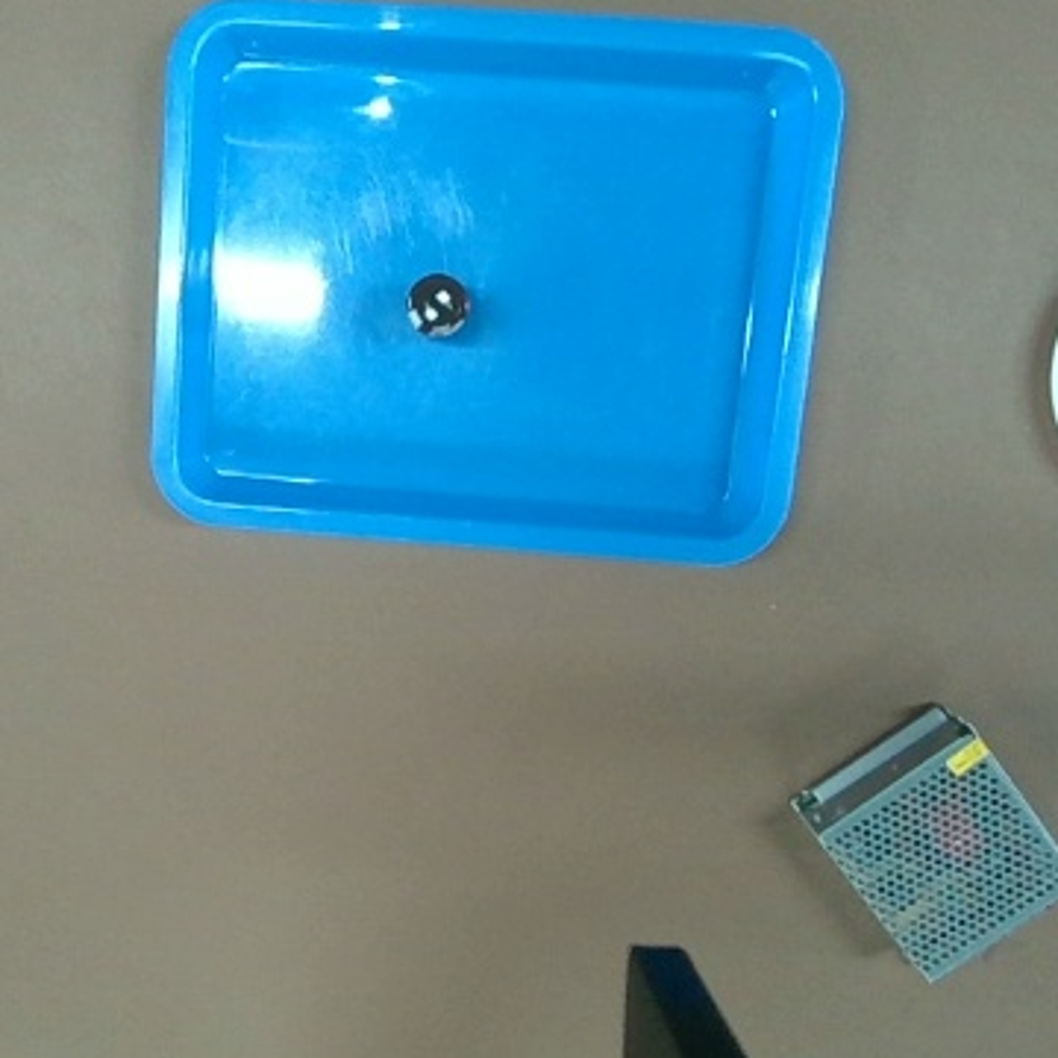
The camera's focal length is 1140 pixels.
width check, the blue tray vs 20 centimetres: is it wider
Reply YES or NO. YES
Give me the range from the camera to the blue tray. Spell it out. Sixty-two centimetres
